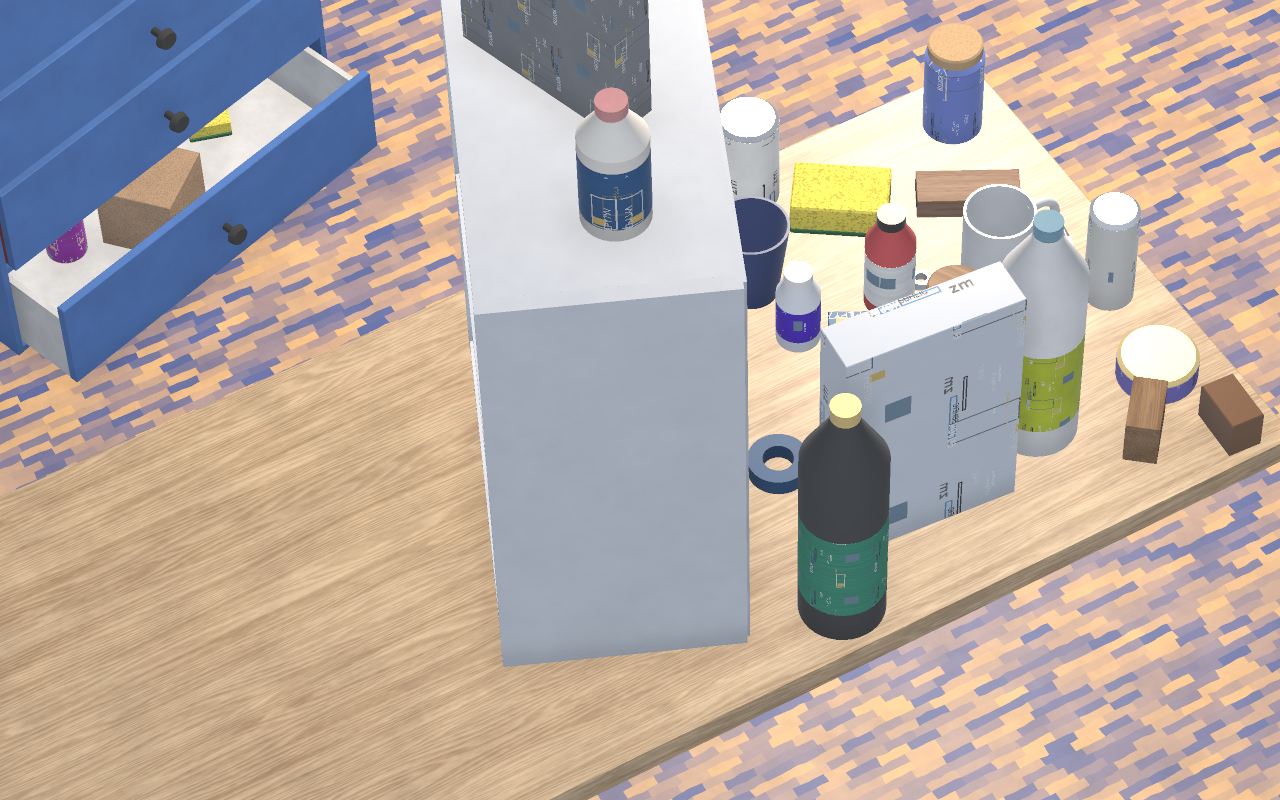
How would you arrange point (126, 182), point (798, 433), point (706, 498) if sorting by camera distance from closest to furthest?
point (706, 498) < point (798, 433) < point (126, 182)

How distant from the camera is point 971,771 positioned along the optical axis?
5.104 meters

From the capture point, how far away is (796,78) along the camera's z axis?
5811 millimetres

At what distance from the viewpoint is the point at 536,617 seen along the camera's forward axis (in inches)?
167.86

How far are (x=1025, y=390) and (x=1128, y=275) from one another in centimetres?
23.2

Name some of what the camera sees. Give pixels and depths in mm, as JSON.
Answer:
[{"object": "bottle", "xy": [614, 169], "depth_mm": 3885}]

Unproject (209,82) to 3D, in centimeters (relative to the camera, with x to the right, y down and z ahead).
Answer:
(-54.0, -39.8, 552.2)

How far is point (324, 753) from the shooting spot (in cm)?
426.1

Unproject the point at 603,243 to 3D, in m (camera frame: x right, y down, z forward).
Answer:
(-0.033, -0.141, 3.959)

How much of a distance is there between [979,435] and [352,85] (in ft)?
4.993

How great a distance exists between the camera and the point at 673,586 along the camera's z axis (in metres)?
4.248

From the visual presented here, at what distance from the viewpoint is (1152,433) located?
14.518ft

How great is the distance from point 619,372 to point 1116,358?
2.393 ft

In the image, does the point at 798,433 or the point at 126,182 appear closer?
the point at 798,433

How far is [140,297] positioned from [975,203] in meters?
1.338

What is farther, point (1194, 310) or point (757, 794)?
point (1194, 310)

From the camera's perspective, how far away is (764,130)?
460.0 cm

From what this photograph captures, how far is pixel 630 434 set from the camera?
13.326 feet
